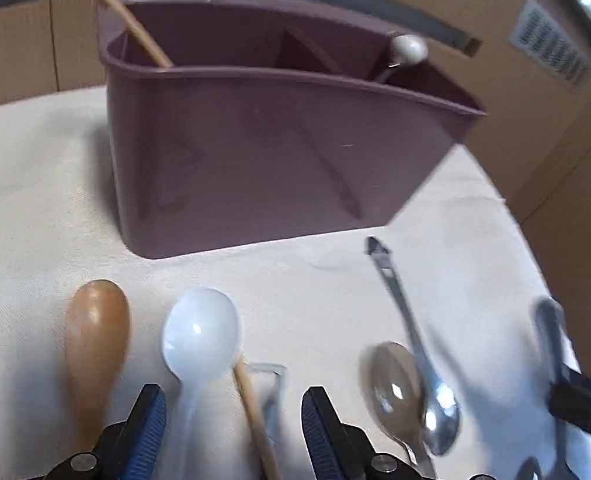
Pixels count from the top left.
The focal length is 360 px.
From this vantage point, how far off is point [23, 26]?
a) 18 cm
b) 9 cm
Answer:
a)
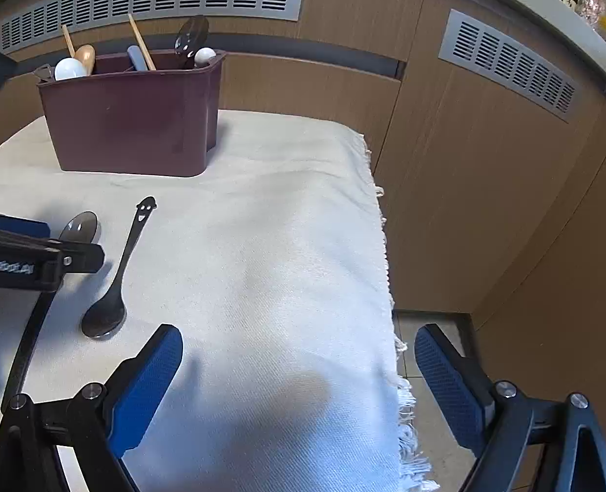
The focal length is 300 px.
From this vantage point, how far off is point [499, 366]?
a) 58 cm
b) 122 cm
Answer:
a)
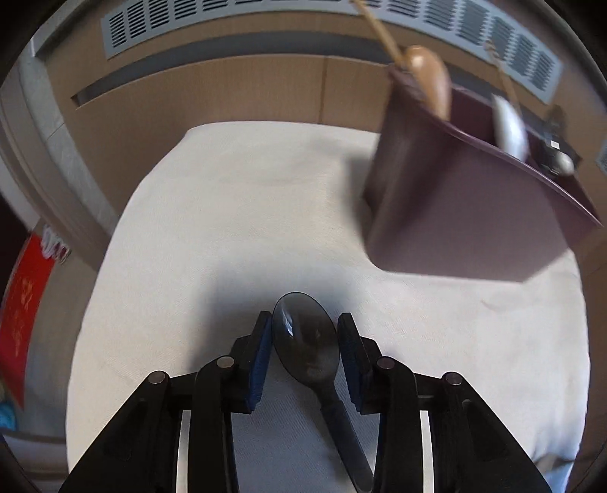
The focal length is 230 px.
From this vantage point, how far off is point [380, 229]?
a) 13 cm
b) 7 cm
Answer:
a)
